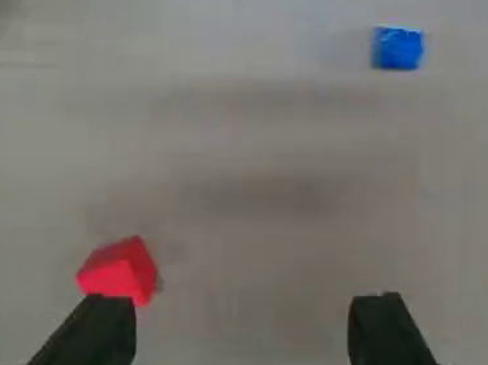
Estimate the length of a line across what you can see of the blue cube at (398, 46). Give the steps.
Real size ≈ 3.3 cm
Edges: (398, 27), (398, 69)
Size in the image = 69 − 27 = 42 px
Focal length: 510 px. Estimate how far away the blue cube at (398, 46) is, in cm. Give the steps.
Distance = focal length × real size / size in the image = 510 × 3.3 / 42 = 40.1 cm
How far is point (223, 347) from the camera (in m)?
0.50
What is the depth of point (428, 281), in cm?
49.3
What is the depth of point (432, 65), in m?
0.44
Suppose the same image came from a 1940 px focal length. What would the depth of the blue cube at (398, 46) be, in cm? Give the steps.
Distance = focal length × real size / size in the image = 1940 × 3.3 / 42 = 152.4 cm
